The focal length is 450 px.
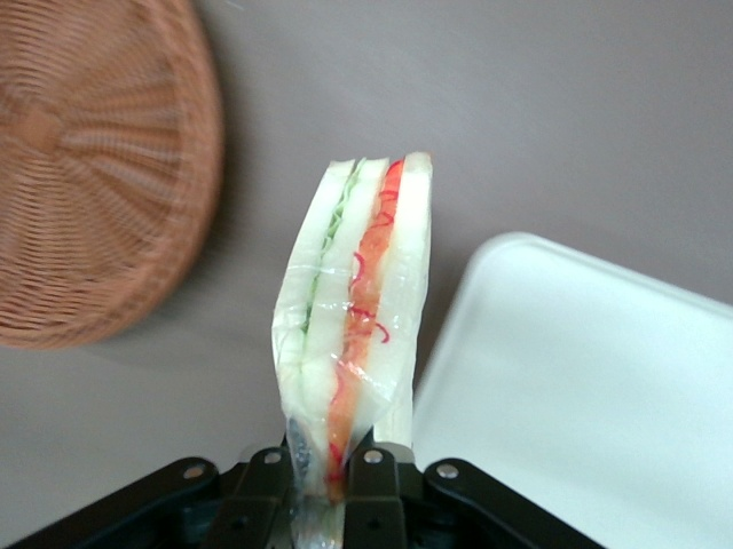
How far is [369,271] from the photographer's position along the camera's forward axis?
0.504 ft

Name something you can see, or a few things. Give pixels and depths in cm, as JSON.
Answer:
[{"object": "tray", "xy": [584, 400], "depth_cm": 31.9}, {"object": "basket", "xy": [92, 172], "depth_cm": 30.6}, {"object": "sandwich", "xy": [354, 309], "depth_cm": 14.6}]

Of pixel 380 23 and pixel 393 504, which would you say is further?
pixel 380 23

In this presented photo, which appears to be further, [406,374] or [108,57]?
[108,57]

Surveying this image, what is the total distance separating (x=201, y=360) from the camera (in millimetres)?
350

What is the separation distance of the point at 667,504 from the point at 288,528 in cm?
34.3

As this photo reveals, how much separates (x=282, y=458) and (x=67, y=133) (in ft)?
0.98

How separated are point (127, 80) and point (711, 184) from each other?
0.38 meters

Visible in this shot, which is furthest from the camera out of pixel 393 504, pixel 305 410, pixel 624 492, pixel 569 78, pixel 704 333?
pixel 624 492

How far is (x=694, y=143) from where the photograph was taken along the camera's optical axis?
0.907ft

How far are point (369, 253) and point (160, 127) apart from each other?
0.21m

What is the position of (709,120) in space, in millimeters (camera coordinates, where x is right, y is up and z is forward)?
(210, 99, 273)

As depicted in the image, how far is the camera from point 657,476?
32.4cm

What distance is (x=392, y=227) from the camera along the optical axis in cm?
16.5

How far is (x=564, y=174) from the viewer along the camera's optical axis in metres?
0.29

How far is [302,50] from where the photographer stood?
0.29m

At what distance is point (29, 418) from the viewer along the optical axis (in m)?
0.38

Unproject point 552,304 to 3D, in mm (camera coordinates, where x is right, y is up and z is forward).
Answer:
(127, -17, 308)
